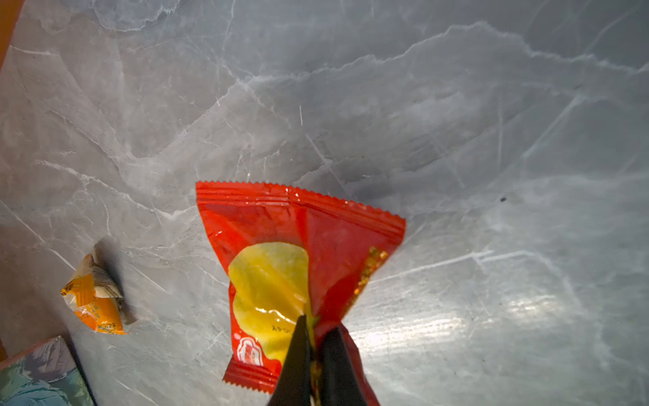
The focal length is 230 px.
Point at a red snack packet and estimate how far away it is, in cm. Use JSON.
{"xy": [303, 275], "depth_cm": 8.6}
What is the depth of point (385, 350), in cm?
14.6
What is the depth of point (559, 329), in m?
0.110
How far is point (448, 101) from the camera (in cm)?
11.5
